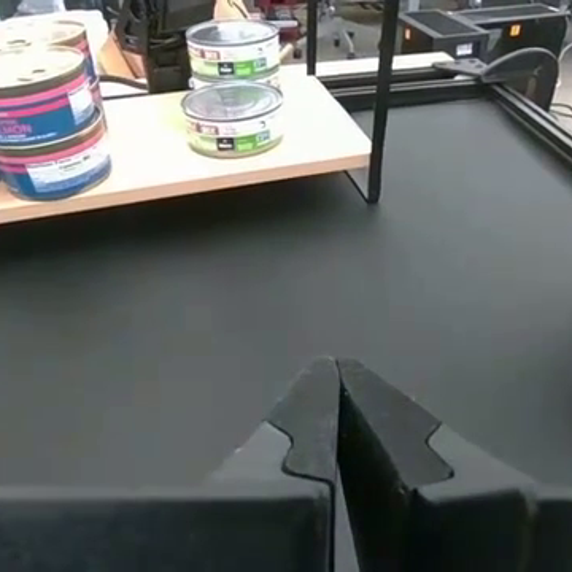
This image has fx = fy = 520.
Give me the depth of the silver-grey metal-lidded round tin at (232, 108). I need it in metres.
Roughly 0.40 metres.

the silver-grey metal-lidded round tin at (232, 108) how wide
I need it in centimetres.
7 centimetres

